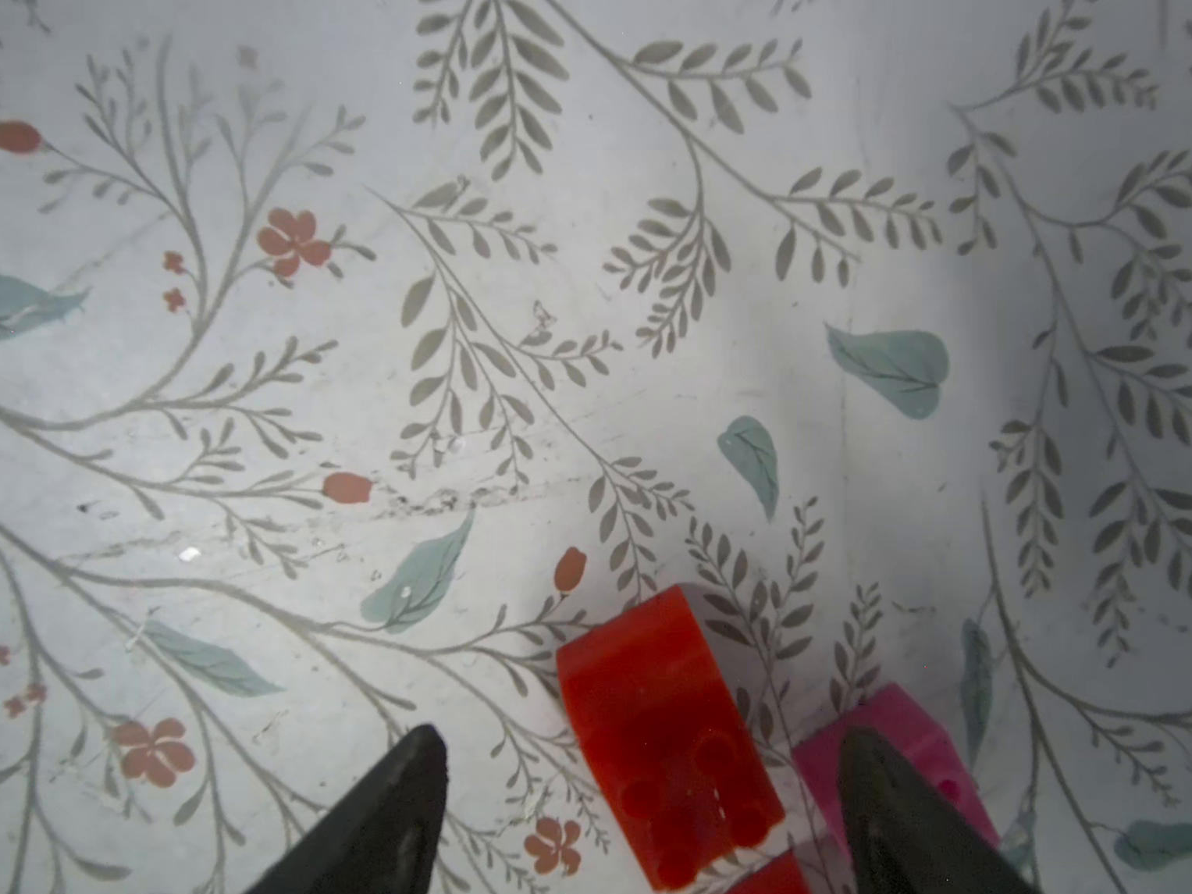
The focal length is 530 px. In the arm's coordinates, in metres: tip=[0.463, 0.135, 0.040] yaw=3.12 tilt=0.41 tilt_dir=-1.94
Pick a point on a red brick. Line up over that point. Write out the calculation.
Red brick: pixel (652, 690)
Where the gripper would land: (643, 720)
Gap right in the picture ≈ 0.002 m
Gap up in the picture ≈ 0.005 m
Picture right, in the arm's axes = (cos(yaw), sin(yaw)) = (cos(3.12), sin(3.12)) = (-1.000, 0.022)
Picture up, in the arm's axes = (-sin(yaw), cos(yaw)) = (-0.022, -1.000)
Move = gap right * picture right + gap up * picture up = 0.002 * (-1.000, 0.022) + 0.005 * (-0.022, -1.000) = (-0.002, -0.005) m
Goal = tip + move = (0.463, 0.135) + (-0.002, -0.005) = (0.461, 0.130) m
Length of the move = sqrt((-0.002)^2 + (-0.005)^2) = 0.005 m
Already lined up (within 0.02 m)? 0.005 < 0.02, so yes
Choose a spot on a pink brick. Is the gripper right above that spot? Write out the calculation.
Pink brick: pixel (921, 729)
Where the gripper would land: (643, 720)
Gap right in the picture ≈ 0.062 m
Gap up in the picture ≈ -0.007 m
Picture right, in the arm's axes = (cos(yaw), sin(yaw)) = (cos(3.12), sin(3.12)) = (-1.000, 0.022)
Picture up, in the arm's axes = (-sin(yaw), cos(yaw)) = (-0.022, -1.000)
Move = gap right * picture right + gap up * picture up = 0.062 * (-1.000, 0.022) + (-0.007) * (-0.022, -1.000) = (-0.062, 0.008) m
Goal = tip + move = (0.463, 0.135) + (-0.062, 0.008) = (0.401, 0.143) m
Length of the move = sqrt((-0.062)^2 + 0.008^2) = 0.063 m
Lined up (within 0.02 m)? 0.063 >= 0.02, so no
